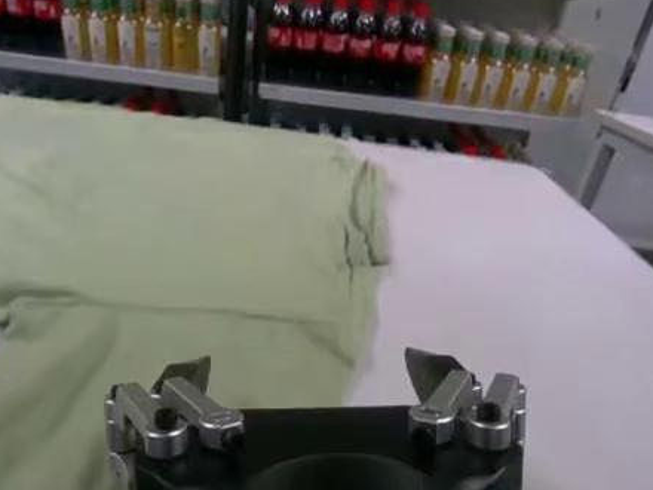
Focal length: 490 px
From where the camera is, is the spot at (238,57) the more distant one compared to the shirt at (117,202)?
yes
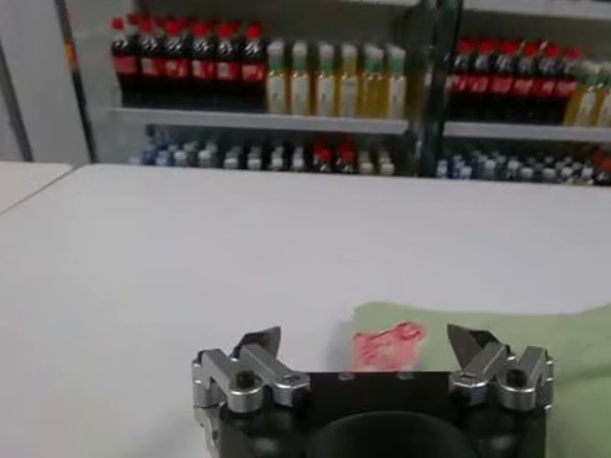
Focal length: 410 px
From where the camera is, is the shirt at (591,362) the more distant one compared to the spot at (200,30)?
no
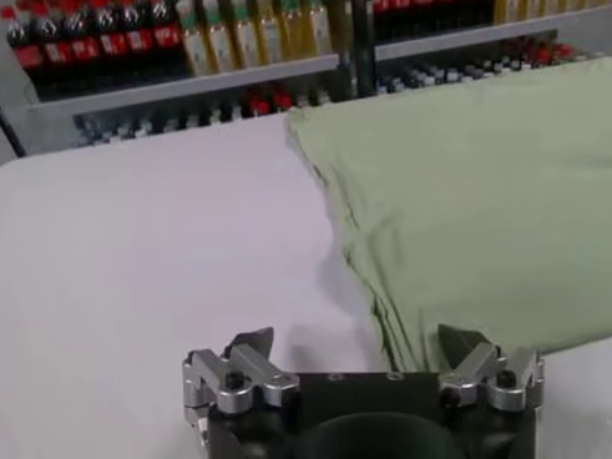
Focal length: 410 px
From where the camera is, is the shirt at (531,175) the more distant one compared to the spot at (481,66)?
no
